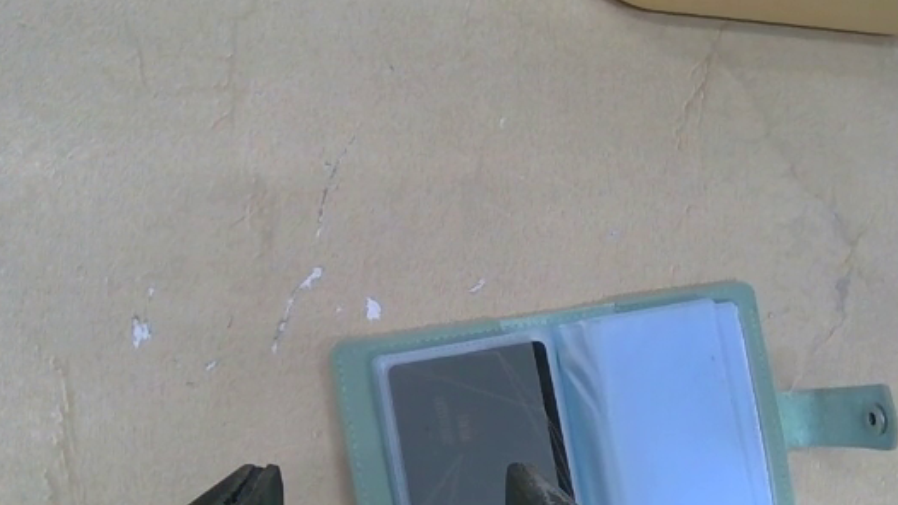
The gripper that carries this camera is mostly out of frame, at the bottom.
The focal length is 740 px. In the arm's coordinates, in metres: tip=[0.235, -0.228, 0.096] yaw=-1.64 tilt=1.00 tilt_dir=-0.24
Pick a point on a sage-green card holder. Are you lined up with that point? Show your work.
Sage-green card holder: pixel (617, 393)
Where the gripper would land, going straight down: (332, 477)
Error right in the image ≈ 0.093 m
Error up in the image ≈ 0.029 m
Image right, in the arm's axes = (cos(yaw), sin(yaw)) = (cos(-1.64), sin(-1.64)) = (-0.069, -0.998)
Image up, in the arm's axes = (-sin(yaw), cos(yaw)) = (0.998, -0.069)
Move = error right × image right + error up × image up = 0.093 × (-0.069, -0.998) + 0.029 × (0.998, -0.069) = (0.023, -0.095) m
Goal = tip + move = (0.235, -0.228) + (0.023, -0.095) = (0.258, -0.323) m
Length of the move = √(0.023² + (-0.095)²) = 0.098 m
Lined up (within 0.02 m)? 0.098 ≥ 0.02, so no
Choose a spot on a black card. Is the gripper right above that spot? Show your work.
Black card: pixel (475, 423)
Where the gripper would land, going straight down: (332, 477)
Error right in the image ≈ 0.044 m
Error up in the image ≈ 0.017 m
Image right, in the arm's axes = (cos(yaw), sin(yaw)) = (cos(-1.64), sin(-1.64)) = (-0.069, -0.998)
Image up, in the arm's axes = (-sin(yaw), cos(yaw)) = (0.998, -0.069)
Move = error right × image right + error up × image up = 0.044 × (-0.069, -0.998) + 0.017 × (0.998, -0.069) = (0.014, -0.045) m
Goal = tip + move = (0.235, -0.228) + (0.014, -0.045) = (0.249, -0.273) m
Length of the move = √(0.014² + (-0.045)²) = 0.047 m
Lined up (within 0.02 m)? 0.047 ≥ 0.02, so no
